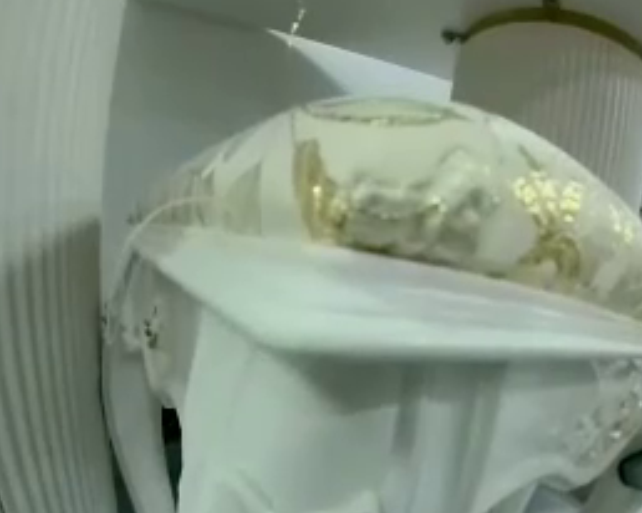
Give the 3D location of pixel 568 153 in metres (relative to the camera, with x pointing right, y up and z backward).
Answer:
(0.274, 0.134, -0.411)

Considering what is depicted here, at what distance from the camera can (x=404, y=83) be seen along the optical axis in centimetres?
81.5

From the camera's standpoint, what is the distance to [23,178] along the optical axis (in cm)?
16.6

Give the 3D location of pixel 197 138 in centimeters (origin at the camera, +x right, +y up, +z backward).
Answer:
(-19.1, 19.7, -62.0)

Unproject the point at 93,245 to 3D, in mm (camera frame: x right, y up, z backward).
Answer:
(-148, 16, -235)

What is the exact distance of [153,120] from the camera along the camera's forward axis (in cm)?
58.8

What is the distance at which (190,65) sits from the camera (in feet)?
1.997

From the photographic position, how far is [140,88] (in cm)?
57.6

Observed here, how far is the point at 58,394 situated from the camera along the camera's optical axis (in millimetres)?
183

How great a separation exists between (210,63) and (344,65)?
251 millimetres

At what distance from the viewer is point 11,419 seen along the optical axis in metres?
0.145

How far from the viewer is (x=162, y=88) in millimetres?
591

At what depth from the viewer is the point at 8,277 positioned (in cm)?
15.4
